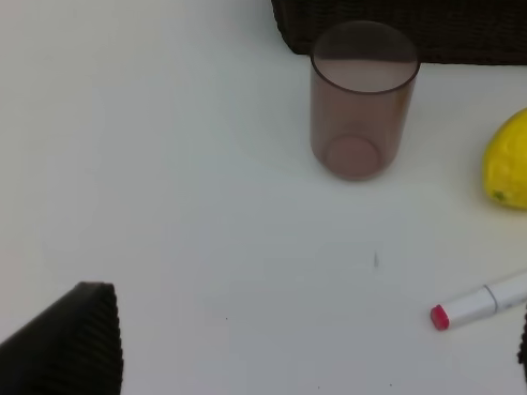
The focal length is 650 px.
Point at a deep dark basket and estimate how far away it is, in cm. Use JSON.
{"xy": [437, 0], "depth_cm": 46.9}
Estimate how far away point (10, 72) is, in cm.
51.8
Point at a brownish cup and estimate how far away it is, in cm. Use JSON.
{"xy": [362, 101], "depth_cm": 38.2}
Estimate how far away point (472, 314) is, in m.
0.38
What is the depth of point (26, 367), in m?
0.09
